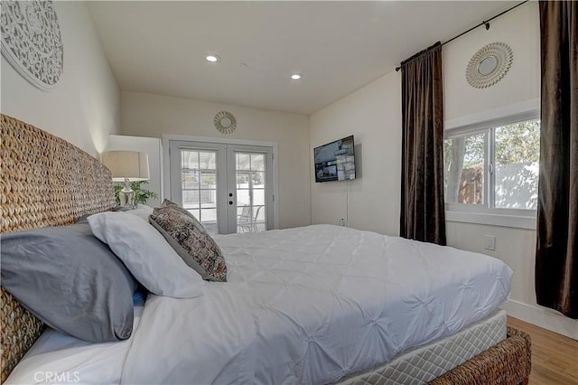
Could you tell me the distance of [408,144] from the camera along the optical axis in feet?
9.77

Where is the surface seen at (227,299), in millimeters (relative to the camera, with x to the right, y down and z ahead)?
(-241, 417, 974)

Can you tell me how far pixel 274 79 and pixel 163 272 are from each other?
3.20m

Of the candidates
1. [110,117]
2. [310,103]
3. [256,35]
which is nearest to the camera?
[256,35]

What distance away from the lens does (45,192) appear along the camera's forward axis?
99cm

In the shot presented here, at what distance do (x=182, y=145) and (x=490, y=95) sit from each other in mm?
4093

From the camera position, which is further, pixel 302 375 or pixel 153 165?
pixel 153 165

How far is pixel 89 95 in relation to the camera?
7.04 ft

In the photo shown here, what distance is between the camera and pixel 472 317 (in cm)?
124

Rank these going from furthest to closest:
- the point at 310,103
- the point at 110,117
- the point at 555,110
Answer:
the point at 310,103 > the point at 110,117 > the point at 555,110

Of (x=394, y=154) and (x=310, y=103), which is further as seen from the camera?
(x=310, y=103)

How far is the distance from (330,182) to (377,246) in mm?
2712

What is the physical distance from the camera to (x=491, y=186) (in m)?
2.45

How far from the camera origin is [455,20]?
2355 mm

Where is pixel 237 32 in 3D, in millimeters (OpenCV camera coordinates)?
(-515, -1591, 2479)

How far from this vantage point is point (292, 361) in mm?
825

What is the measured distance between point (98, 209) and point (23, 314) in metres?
1.15

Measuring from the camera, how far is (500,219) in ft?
7.45

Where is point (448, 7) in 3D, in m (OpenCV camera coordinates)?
(1.39, -1.62, 2.19)

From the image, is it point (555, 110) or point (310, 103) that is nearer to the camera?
point (555, 110)

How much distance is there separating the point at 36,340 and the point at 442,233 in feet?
10.1

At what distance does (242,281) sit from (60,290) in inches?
26.7

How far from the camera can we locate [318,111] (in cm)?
489
